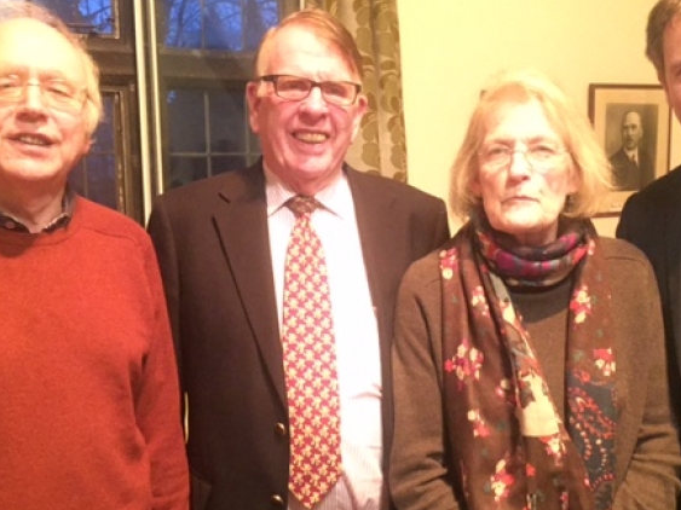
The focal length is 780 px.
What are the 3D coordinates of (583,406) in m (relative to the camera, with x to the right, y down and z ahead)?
(0.45, 0.28, 1.46)

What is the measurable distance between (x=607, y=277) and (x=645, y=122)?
6.68ft

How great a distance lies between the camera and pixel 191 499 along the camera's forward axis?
164 centimetres

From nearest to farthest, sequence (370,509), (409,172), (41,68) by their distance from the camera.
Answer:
(41,68) → (370,509) → (409,172)

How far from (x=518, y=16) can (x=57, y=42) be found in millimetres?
2117

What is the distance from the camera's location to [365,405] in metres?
1.61

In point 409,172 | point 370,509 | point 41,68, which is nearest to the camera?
point 41,68

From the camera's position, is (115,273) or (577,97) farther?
(577,97)

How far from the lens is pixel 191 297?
1.63 metres

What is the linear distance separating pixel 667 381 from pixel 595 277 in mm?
270

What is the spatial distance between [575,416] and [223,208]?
0.82 metres

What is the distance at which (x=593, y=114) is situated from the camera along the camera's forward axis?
10.7 feet

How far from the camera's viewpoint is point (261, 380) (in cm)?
157

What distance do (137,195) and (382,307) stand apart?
4.36ft

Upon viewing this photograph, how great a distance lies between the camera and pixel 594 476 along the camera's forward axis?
1473 millimetres

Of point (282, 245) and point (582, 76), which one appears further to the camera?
point (582, 76)

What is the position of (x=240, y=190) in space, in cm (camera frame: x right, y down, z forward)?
(-22, -14, 170)

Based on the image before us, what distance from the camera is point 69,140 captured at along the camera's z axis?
54.9 inches

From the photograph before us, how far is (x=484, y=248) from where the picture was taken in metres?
1.57

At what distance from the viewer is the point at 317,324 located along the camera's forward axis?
1603 mm

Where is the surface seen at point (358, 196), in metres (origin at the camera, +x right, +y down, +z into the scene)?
(0.04, -0.13, 1.75)

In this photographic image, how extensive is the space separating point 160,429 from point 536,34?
2.31 m

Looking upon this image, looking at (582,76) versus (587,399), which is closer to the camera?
(587,399)
